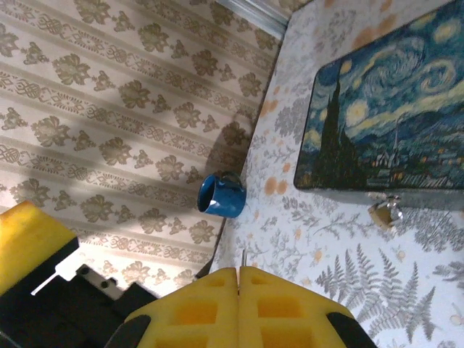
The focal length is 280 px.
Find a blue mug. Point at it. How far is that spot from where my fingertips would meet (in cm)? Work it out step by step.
Where the fingertips would meet: pixel (237, 281), depth ≈ 9.3 cm
Blue mug: pixel (221, 195), depth ≈ 61.3 cm
Ahead = object depth - fingertip depth = 61.3 - 9.3 = 52.0 cm
Right of the fingertips ≈ -2.8 cm
Down from the fingertips ≈ 1.1 cm
Distance = √(ahead² + right² + down²) = √(52.0² + (-2.8)² + 1.1²) = 52.1 cm
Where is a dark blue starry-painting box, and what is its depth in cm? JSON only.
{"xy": [384, 128], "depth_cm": 27.5}
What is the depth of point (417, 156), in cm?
23.8
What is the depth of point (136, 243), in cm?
70.9
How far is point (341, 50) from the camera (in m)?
0.501
